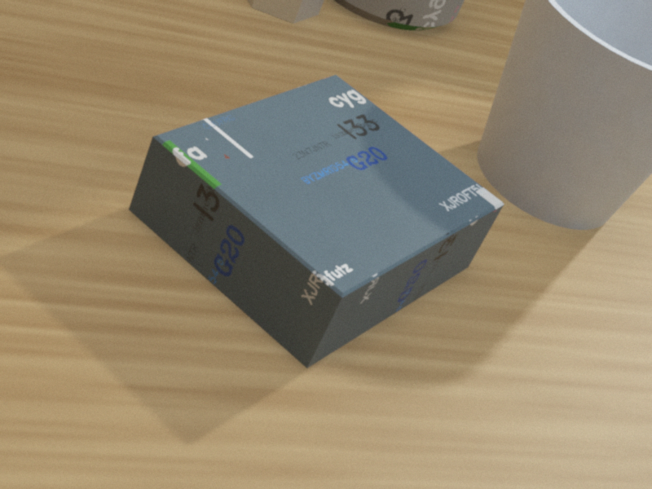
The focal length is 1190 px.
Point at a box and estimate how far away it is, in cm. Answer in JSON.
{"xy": [312, 213], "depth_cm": 34.4}
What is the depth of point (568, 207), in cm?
43.9
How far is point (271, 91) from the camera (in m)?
0.45
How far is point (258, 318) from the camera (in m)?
0.34
